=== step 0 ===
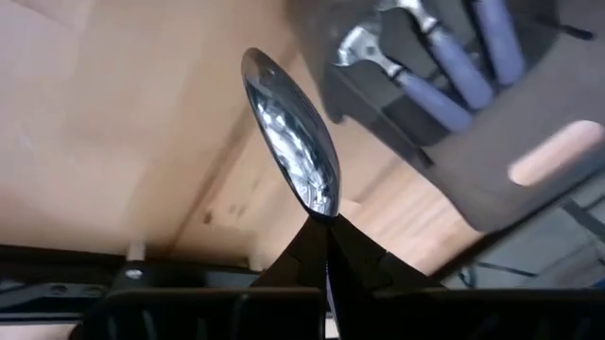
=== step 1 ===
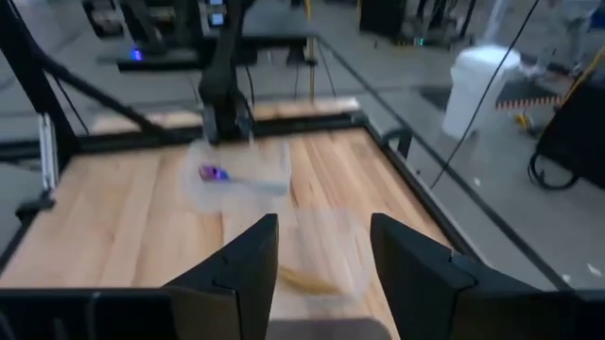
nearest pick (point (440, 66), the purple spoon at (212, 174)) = the purple spoon at (212, 174)
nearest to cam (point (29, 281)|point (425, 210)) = point (29, 281)
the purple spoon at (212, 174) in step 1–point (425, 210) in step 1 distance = 44.3 centimeters
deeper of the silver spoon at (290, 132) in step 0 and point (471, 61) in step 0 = point (471, 61) in step 0
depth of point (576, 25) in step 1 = 368.7 centimeters
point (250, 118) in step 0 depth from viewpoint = 19.1 centimeters
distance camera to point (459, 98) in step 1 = 230.2 centimeters
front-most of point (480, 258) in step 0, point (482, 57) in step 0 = point (482, 57) in step 0
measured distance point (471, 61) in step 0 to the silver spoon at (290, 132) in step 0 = 17.5 centimeters
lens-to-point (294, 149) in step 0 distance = 8.8 centimeters
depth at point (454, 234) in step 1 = 55.1 centimeters
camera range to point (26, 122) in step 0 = 15.3 centimeters
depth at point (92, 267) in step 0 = 22.3 centimeters
